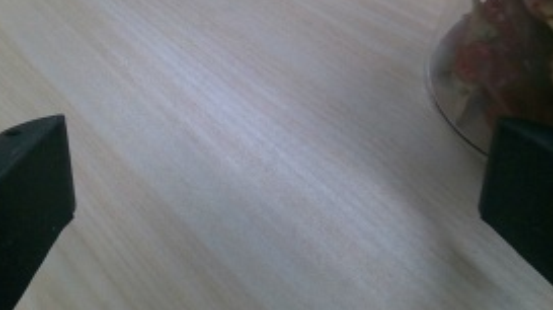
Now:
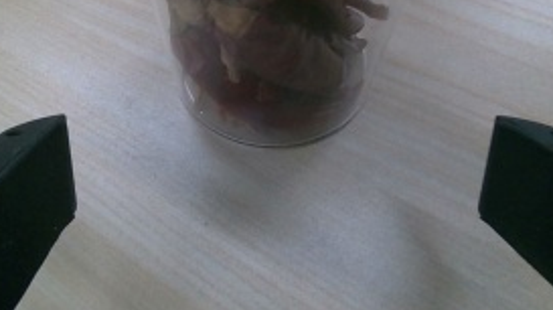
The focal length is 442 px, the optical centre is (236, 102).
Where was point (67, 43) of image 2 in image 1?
[302, 30]
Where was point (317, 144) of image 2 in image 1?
out of view
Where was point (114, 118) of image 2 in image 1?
[359, 117]
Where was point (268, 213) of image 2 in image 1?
hidden
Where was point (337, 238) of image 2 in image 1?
out of view
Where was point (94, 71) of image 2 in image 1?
[333, 64]
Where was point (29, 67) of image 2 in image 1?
[264, 50]
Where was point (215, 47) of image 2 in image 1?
out of view
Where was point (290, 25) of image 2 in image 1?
out of view
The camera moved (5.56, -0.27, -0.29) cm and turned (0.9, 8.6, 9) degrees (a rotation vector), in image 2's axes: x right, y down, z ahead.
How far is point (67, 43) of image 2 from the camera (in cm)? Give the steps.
Same point in image 1: (302, 30)
Lens distortion: small
Corrected for the turn = (302, 30) rotated by (-0.9, -8.6, -9) degrees = (224, 34)
Disparity in x = 224 − 67 = 157 px
Pixels from centre = 224 − 236 = -12 px
Depth = (focal length × move right − pixels from centre × move ahead) / disparity = (442 × 5.56 − (-12) × (-0.29)) / 157 = (2457.52 − 3.48) / 157 = 2454.04 / 157 = 15.6 cm
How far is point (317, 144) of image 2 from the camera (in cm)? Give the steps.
Same point in image 1: out of view, so can't triangulate
Estimated depth ≈ 13.1 cm
